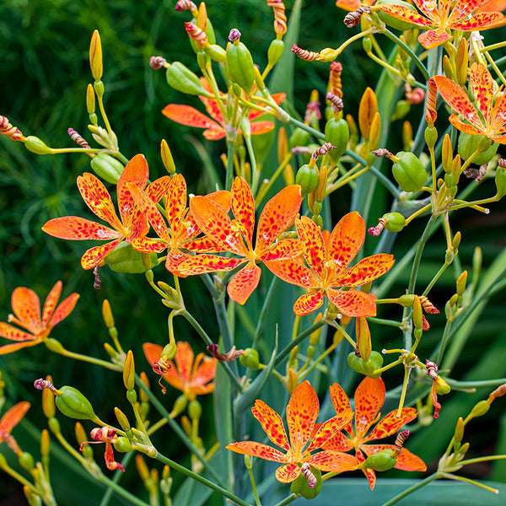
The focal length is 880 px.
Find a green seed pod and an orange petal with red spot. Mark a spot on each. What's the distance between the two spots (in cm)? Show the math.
Green seed pod: at (240, 66), depth ≈ 32.2 cm
Orange petal with red spot: at (78, 229), depth ≈ 33.5 cm
Gap across the image ≈ 8.6 cm
Depth gap = 33.5 - 32.2 = 1.3 cm
Straight-line distance = √(gap across the image² + depth gap²) = √(8.6² + 1.3²) = 8.7 cm
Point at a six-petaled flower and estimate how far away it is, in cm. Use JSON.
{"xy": [298, 437], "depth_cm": 33.5}
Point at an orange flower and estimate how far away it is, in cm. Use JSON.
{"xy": [108, 212], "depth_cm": 34.1}
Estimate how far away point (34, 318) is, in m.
0.408
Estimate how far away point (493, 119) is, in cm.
32.2
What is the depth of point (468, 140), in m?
0.318
